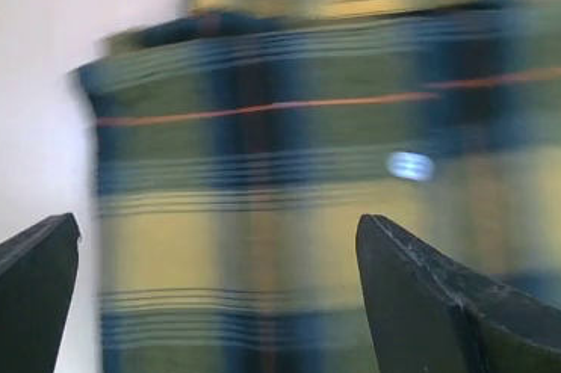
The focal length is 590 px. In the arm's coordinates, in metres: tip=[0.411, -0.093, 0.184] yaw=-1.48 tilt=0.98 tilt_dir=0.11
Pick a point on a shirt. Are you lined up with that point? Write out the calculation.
Shirt: at (339, 236)
Going straight down, the gripper lands at: (230, 212)
Error right in the image ≈ 0.051 m
Error up in the image ≈ -0.012 m
Image right, in the arm's axes = (cos(yaw), sin(yaw)) = (cos(-1.48), sin(-1.48)) = (0.091, -0.996)
Image up, in the arm's axes = (-sin(yaw), cos(yaw)) = (0.996, 0.091)
Move = error right * image right + error up * image up = 0.051 * (0.091, -0.996) + (-0.012) * (0.996, 0.091) = (-0.007, -0.052) m
Goal = tip + move = (0.411, -0.093) + (-0.007, -0.052) = (0.404, -0.145) m
Length of the move = sqrt((-0.007)^2 + (-0.052)^2) = 0.052 m
Lined up (within 0.02 m)? 0.052 >= 0.02, so no
